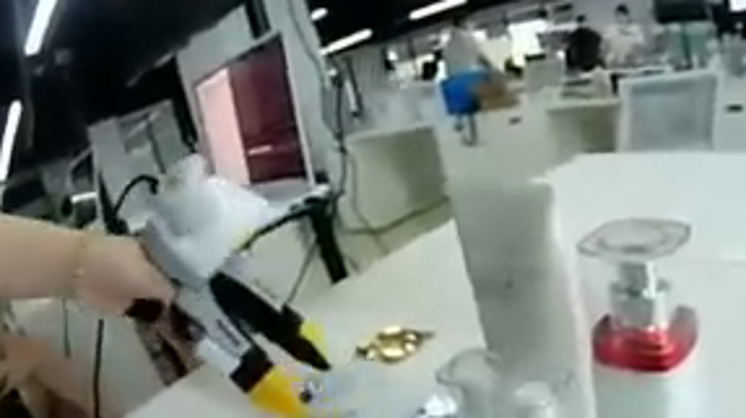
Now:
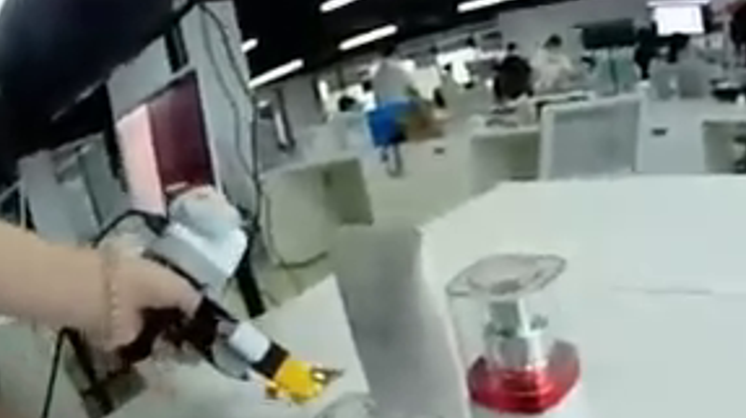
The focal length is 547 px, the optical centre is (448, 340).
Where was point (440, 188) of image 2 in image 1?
[516, 158]
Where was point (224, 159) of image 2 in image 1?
[309, 123]
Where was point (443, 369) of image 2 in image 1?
[565, 327]
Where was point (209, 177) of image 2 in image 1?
[294, 140]
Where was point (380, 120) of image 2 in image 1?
[454, 89]
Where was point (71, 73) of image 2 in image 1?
[149, 39]
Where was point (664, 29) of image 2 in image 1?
[736, 5]
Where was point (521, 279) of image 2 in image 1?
[649, 242]
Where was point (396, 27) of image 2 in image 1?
out of view
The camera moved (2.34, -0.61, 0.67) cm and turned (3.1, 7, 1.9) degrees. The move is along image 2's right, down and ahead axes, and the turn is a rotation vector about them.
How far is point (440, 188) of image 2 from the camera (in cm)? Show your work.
Same point in image 1: (516, 158)
Lens distortion: too large to triangulate
Depth by eye ≈ 280.8 cm
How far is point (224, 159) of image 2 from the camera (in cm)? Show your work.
Same point in image 1: (309, 123)
Lens distortion: too large to triangulate
Depth by eye ≈ 69.4 cm
